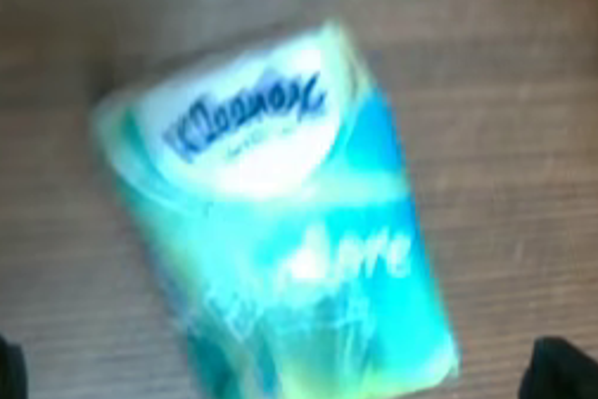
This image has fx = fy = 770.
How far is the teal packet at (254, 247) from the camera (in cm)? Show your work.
True span ≈ 4.9 cm
Edges: (163, 282), (410, 188)
Span in the image = √((410 − 163)² + (282 − 188)²) = 264 px
Depth = focal length × true span / span in the image = 770 × 4.9 / 264 = 14.3 cm
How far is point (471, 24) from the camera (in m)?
0.176
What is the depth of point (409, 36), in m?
0.173
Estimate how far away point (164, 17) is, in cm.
16.2
